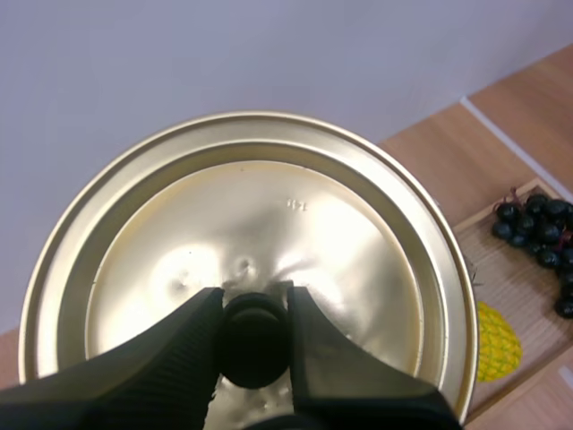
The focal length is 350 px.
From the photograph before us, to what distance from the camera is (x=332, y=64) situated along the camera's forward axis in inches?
11.77

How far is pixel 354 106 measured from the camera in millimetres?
369

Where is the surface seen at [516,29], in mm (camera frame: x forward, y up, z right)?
(422, 226, 273)

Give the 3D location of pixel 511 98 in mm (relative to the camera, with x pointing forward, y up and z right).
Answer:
(499, 167, 317)

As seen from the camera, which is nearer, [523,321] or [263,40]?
[263,40]

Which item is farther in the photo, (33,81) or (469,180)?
(469,180)

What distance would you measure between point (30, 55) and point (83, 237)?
0.344 ft

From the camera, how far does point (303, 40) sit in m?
0.259

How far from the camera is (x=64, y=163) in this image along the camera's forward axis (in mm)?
236

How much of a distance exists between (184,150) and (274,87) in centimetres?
15.4

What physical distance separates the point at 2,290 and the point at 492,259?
0.489 meters

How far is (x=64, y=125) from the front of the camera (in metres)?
0.214

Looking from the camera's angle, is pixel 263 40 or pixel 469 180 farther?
pixel 469 180

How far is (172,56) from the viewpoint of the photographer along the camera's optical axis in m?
0.214

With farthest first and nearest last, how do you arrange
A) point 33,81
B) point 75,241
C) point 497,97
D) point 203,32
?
point 497,97, point 203,32, point 33,81, point 75,241

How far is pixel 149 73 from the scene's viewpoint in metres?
0.216

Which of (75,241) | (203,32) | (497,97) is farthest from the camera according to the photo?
(497,97)

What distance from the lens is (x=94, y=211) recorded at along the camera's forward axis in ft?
0.481

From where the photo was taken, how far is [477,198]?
0.427 metres

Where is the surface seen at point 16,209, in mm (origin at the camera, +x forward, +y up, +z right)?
(246, 4, -197)

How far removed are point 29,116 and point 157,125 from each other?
7.5 centimetres

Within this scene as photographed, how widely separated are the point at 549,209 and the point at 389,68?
21.6 centimetres

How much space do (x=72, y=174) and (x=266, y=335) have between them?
21.2cm
